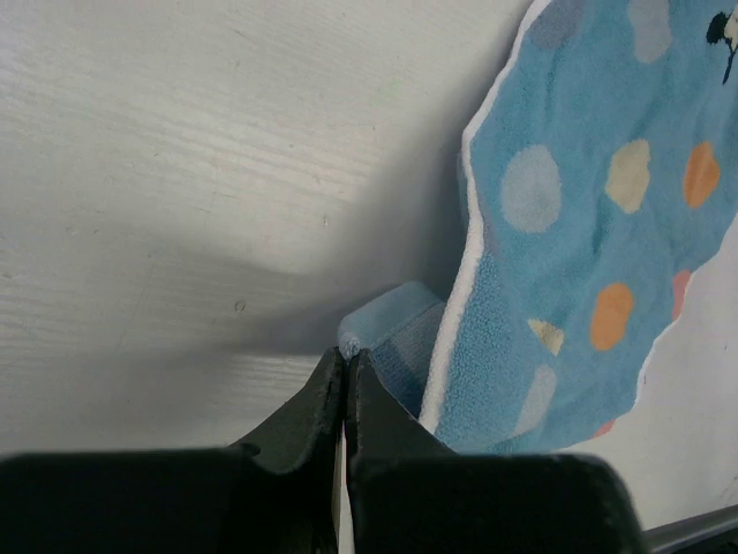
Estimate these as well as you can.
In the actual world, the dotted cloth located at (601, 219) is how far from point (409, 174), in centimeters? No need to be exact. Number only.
13
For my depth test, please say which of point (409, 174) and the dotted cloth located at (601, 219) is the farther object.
dotted cloth located at (601, 219)
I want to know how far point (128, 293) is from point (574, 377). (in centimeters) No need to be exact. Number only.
24
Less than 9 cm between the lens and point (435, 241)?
no
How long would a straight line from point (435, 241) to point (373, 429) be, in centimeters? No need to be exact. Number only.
14
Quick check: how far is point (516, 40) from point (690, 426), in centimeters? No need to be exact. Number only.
37
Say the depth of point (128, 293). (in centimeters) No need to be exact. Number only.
15
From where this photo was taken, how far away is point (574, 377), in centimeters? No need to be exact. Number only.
27
